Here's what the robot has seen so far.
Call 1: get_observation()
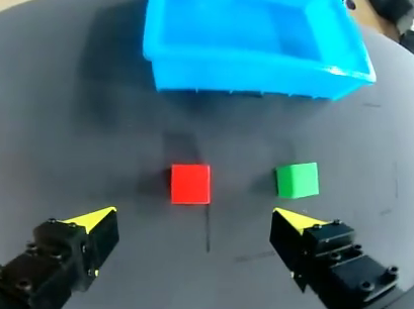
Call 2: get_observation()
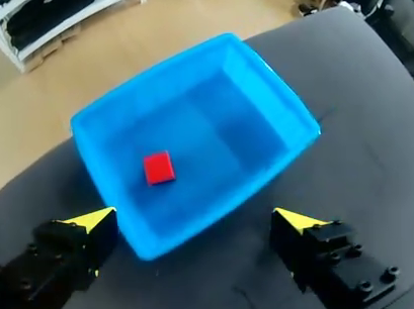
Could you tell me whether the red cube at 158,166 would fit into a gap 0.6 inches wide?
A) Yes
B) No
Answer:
B
